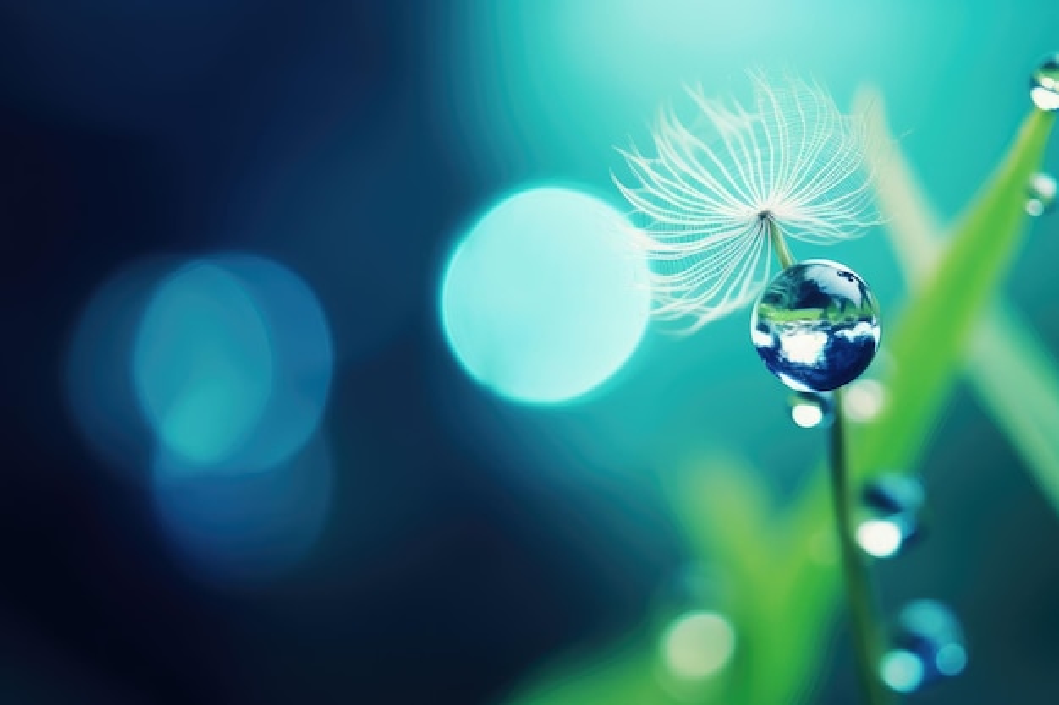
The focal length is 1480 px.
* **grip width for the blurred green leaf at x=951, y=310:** 0.1 inches.
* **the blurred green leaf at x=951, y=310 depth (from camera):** 2.1 inches.
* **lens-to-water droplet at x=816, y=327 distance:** 1.5 inches.
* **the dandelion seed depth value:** 1.8 inches.
